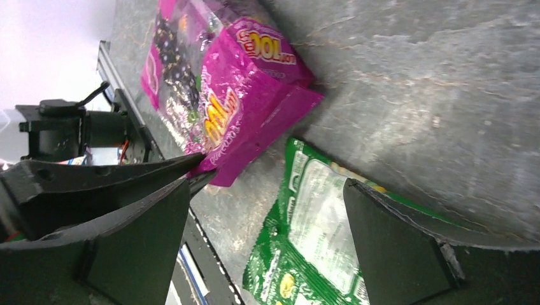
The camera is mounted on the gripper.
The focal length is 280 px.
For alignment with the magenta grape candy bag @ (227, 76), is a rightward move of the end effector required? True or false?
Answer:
false
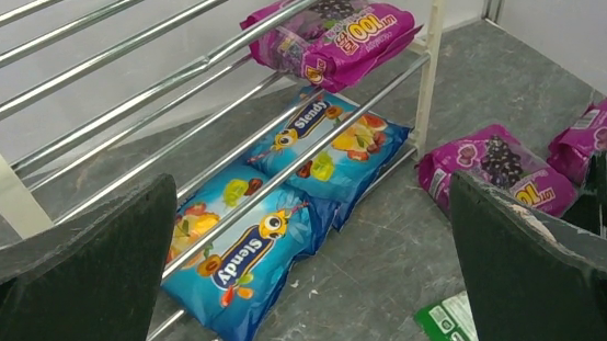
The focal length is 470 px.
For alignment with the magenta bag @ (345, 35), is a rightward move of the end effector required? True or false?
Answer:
true
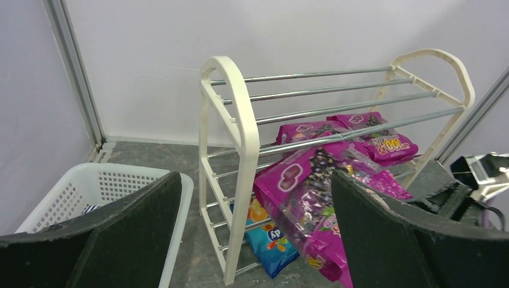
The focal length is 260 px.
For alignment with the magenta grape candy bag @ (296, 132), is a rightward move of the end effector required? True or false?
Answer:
true
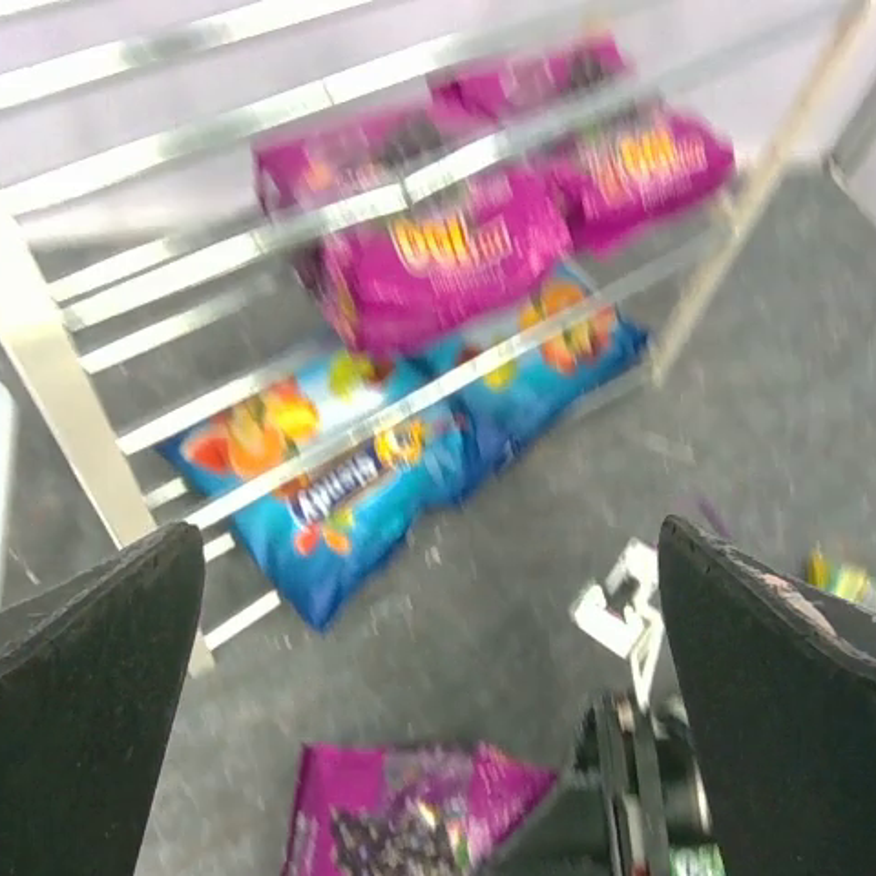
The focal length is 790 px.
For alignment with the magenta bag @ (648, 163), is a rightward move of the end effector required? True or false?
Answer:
true
